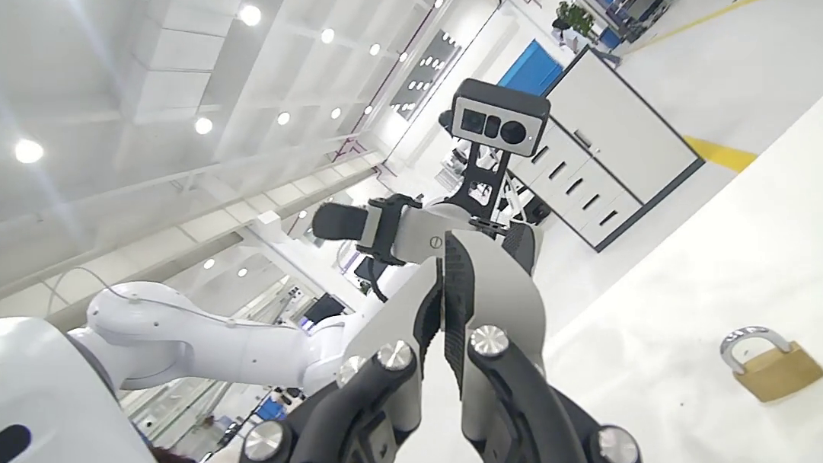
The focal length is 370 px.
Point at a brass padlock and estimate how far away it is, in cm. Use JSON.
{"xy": [784, 369], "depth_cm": 22.0}
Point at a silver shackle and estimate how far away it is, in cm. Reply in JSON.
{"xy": [730, 341], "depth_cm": 22.7}
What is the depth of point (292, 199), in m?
5.16
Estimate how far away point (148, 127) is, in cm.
318.4
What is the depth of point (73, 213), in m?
3.09
